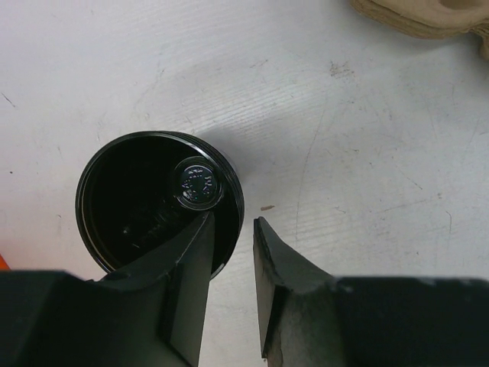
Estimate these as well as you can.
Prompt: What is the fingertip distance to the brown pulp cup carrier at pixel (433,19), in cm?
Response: 16.5 centimeters

